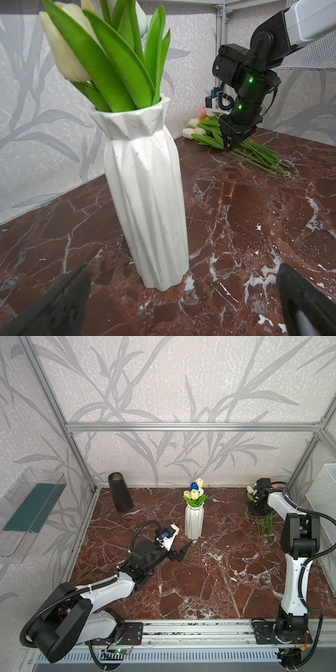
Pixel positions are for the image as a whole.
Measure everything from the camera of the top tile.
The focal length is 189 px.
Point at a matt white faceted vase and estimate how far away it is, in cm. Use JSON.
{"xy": [148, 189], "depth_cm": 17.5}
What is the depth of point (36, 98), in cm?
41.4
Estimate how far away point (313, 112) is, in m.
0.612
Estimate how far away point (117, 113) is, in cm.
14.2
